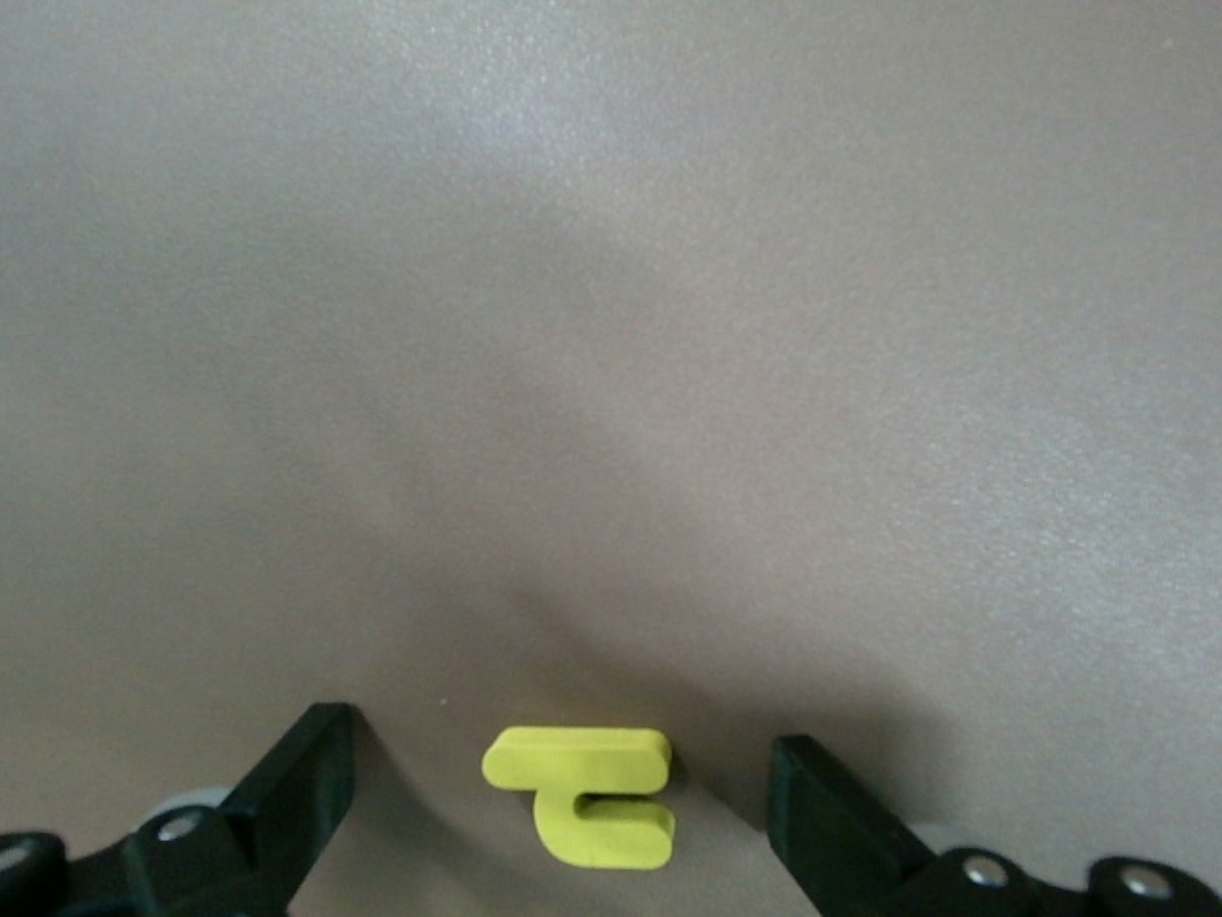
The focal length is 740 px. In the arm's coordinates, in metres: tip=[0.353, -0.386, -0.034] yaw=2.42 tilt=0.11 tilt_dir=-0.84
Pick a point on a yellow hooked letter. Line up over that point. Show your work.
Yellow hooked letter: at (583, 795)
Going straight down, the gripper lands at: (570, 746)
Offset right in the image ≈ 0.008 m
Offset up in the image ≈ 0.004 m
Image right, in the arm's axes = (cos(yaw), sin(yaw)) = (cos(2.42), sin(2.42)) = (-0.751, 0.661)
Image up, in the arm's axes = (-sin(yaw), cos(yaw)) = (-0.661, -0.751)
Move = offset right · image right + offset up · image up = 0.008 · (-0.751, 0.661) + 0.004 · (-0.661, -0.751) = (-0.009, 0.002) m
Goal = tip + move = (0.353, -0.386) + (-0.009, 0.002) = (0.344, -0.384) m
Distance to move = √((-0.009)² + 0.002²) = 0.009 m
Lined up to begin with (within 0.02 m)? 0.009 < 0.02, so yes
